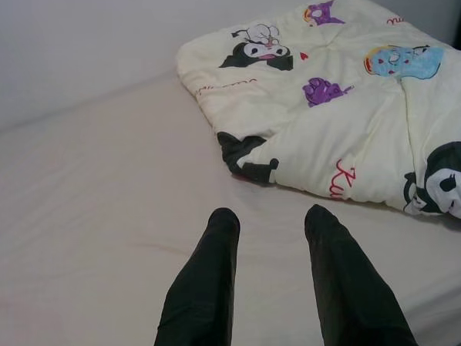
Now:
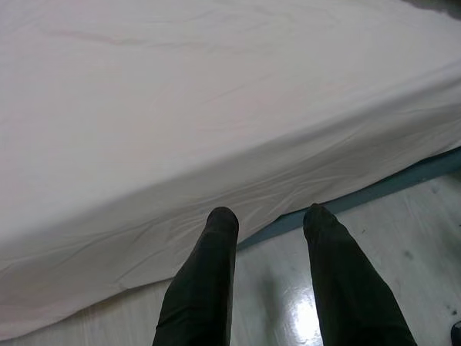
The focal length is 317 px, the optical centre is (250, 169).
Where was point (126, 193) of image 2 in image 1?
out of view
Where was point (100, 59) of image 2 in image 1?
[172, 271]
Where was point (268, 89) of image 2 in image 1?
[308, 299]
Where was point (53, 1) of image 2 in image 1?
[135, 218]
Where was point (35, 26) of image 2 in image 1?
[121, 240]
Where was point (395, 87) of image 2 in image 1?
[414, 294]
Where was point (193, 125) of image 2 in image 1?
[249, 334]
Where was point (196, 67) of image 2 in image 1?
[248, 278]
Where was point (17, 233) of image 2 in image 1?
out of view
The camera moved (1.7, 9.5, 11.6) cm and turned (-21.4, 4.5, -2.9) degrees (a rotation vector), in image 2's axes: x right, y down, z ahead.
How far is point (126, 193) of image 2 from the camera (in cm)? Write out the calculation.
Match in image 1: out of view, so can't triangulate
Depth ≈ 31.5 cm
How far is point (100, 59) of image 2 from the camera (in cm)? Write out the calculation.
Match in image 1: (172, 271)
Lens distortion: small
Without the rotation = (172, 271) rotated by (21.4, -4.5, 2.9) degrees = (147, 146)
Disparity in y = 146 - 59 = 87 px
Pixels from centre = 146 - 169 = -23 px
Depth = (focal length × move down - pixels from centre × move ahead) / disparity = (317 × 9.5 - (-23) × 11.6) / 87 = (3011.5 - (-266.8)) / 87 = 3278.3 / 87 = 37.7 cm
